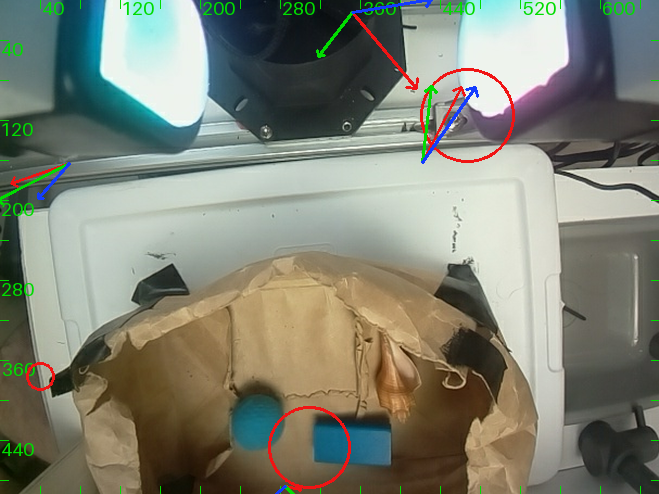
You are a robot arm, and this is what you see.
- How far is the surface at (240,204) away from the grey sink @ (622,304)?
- about 37.8 cm
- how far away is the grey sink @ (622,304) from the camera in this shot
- about 32.9 cm
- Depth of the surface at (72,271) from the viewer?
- about 28.8 cm
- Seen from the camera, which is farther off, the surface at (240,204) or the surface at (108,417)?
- the surface at (240,204)
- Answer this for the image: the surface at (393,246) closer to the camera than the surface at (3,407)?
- yes
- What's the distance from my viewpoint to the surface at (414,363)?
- about 28.7 cm
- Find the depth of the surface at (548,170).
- about 27.4 cm
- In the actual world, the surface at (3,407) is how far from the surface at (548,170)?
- about 64.5 cm
